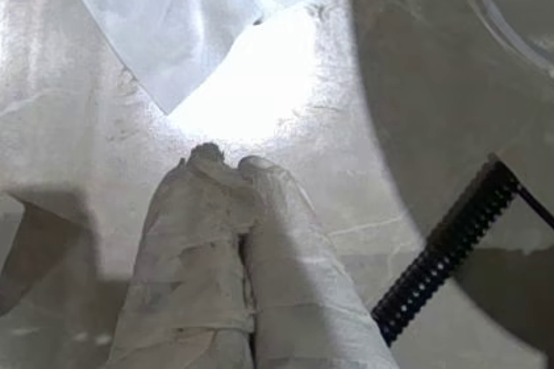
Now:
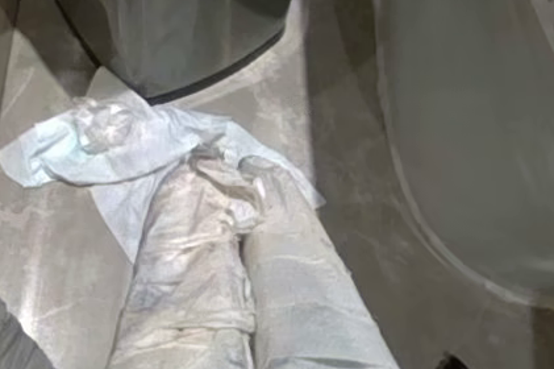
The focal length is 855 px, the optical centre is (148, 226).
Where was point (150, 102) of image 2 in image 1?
out of view
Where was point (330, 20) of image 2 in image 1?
out of view
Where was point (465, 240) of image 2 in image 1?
[535, 19]
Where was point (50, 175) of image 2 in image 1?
out of view
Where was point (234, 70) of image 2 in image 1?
out of view
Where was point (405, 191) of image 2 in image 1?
out of view
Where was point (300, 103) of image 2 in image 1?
out of view
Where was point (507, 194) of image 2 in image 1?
out of view
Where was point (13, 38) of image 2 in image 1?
out of view
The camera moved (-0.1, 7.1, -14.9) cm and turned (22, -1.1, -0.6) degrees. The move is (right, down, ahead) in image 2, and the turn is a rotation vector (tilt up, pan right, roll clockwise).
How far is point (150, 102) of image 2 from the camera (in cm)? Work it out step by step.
Same point in image 1: out of view, so can't triangulate
Estimated depth ≈ 76.4 cm
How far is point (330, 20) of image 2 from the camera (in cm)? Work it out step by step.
Same point in image 1: out of view, so can't triangulate
Estimated depth ≈ 79.2 cm
